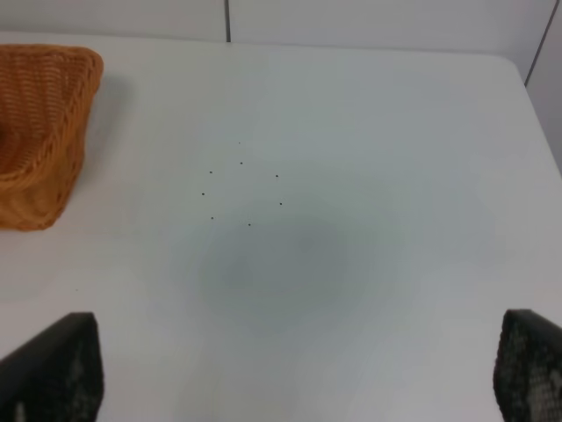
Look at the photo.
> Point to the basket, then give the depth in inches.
(39, 122), 22.1 inches
